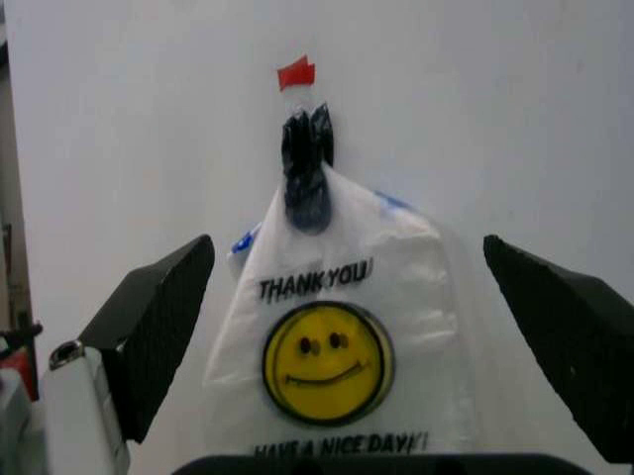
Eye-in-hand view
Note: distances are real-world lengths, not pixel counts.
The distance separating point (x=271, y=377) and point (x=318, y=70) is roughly 0.324 metres.
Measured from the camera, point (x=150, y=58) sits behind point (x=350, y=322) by 0.180 metres.
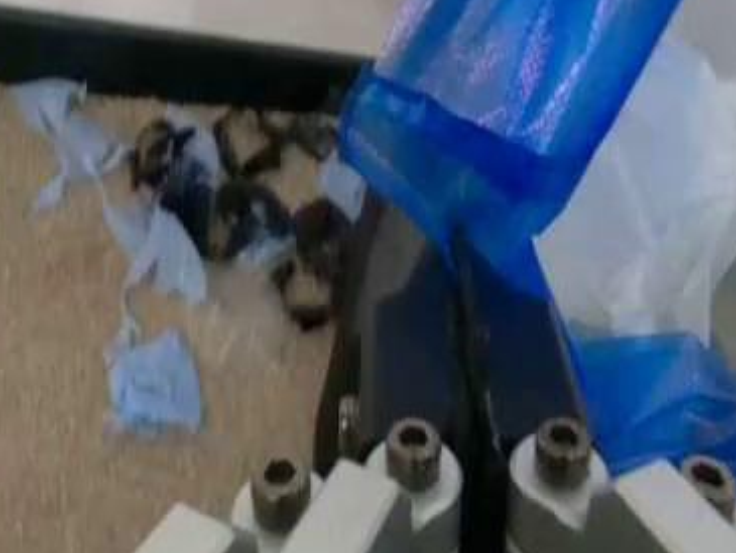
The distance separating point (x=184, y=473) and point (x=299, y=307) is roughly 0.127 metres.
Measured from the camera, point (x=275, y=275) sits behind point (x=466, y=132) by 0.367 metres.
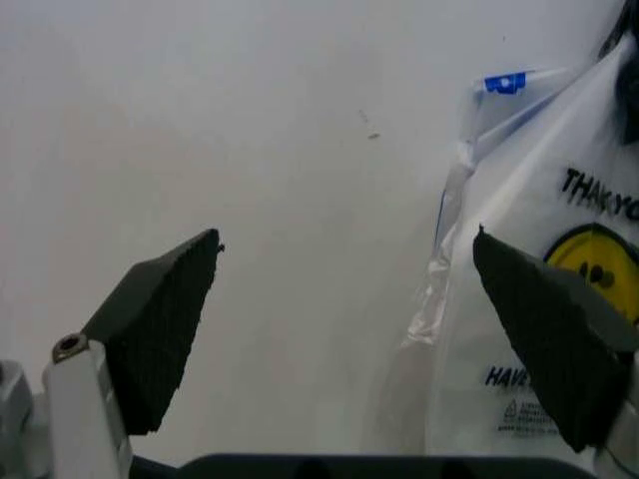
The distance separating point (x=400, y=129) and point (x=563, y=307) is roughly 0.291 metres.
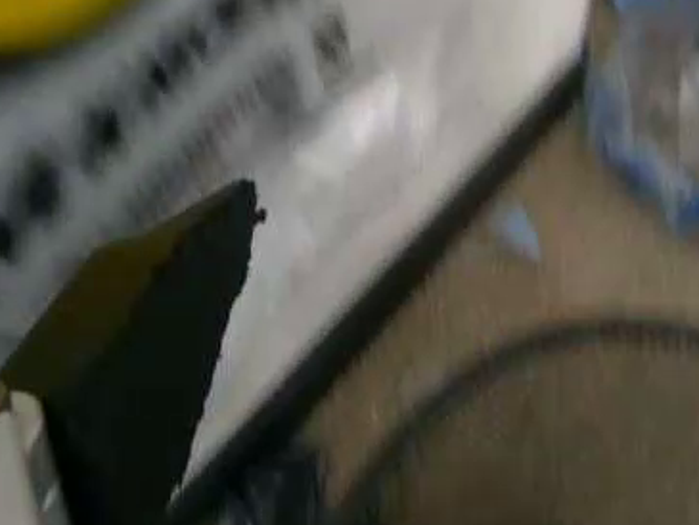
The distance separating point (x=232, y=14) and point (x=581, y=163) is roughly 0.480 metres.
